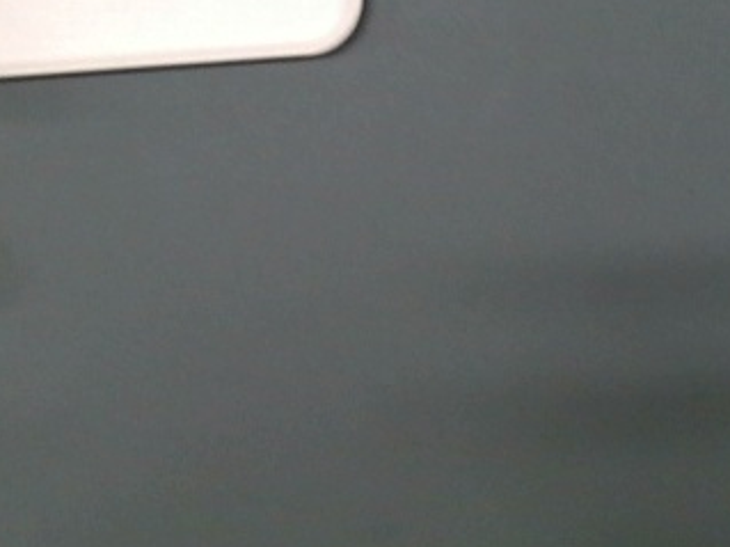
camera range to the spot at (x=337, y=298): 59.6 cm
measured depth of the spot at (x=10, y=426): 65.6 cm
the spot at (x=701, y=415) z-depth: 58.8 cm
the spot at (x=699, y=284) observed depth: 56.3 cm
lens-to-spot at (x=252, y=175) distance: 57.8 cm
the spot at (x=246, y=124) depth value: 57.0 cm
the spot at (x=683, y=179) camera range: 54.5 cm
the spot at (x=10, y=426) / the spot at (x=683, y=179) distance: 49.7 cm
